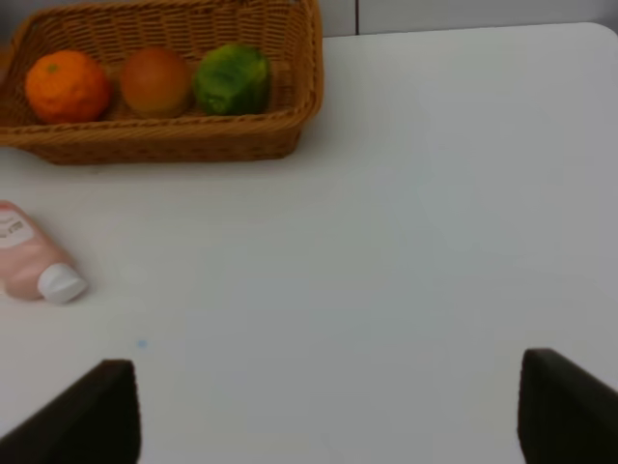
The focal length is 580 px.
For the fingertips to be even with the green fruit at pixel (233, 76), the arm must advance 16.0 in.
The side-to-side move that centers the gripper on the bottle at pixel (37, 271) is 7.8 in left.
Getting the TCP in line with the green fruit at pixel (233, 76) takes 2.6 in left and 0.4 in up.
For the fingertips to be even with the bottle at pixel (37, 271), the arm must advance 11.3 in.
